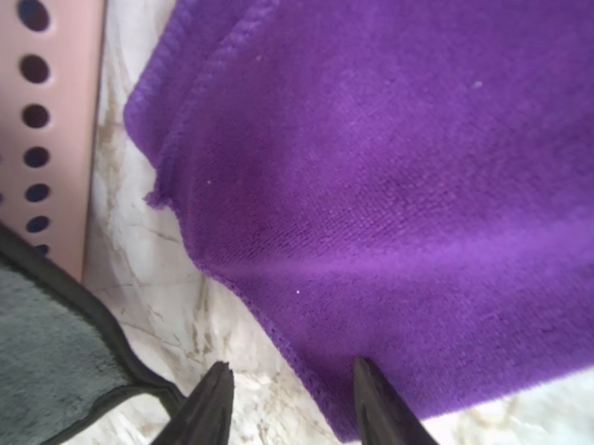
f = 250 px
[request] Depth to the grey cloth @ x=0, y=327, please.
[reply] 0.084m
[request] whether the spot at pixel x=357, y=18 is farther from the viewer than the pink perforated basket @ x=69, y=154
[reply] no
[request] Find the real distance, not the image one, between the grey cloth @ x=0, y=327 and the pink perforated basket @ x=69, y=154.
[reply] 0.063m
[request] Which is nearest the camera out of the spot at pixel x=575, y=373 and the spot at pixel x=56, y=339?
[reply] the spot at pixel x=575, y=373
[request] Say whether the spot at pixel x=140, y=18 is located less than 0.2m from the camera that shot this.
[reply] yes
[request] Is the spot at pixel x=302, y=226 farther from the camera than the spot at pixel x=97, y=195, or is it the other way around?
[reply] the spot at pixel x=97, y=195
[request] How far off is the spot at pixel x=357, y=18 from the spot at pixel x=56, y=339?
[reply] 0.149m
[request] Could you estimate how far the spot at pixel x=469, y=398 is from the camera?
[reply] 0.079m
